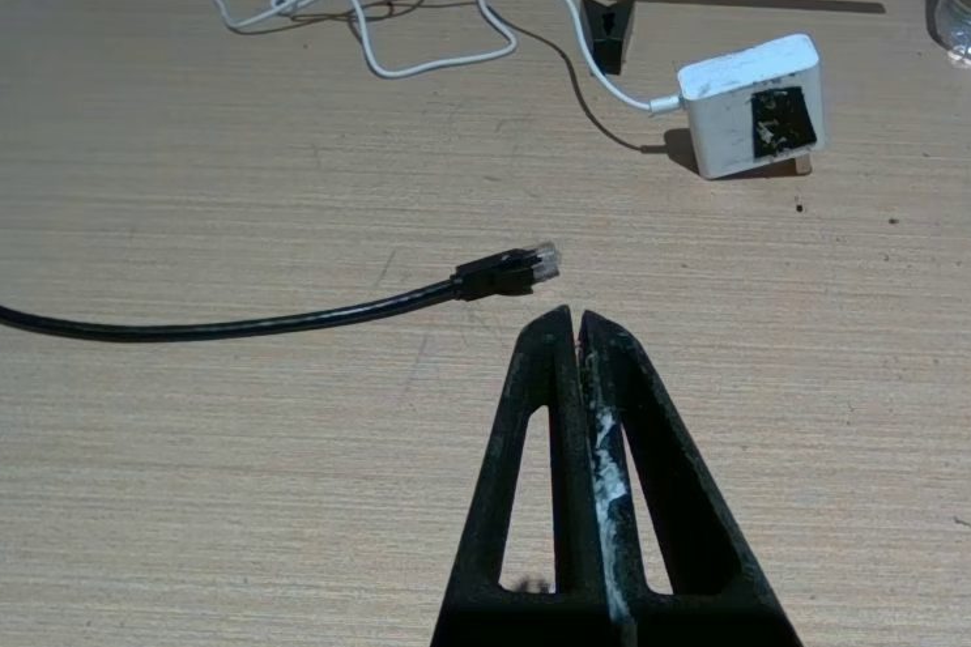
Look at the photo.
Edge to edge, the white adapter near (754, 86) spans 5 centimetres.
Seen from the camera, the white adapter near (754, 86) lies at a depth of 35 centimetres.
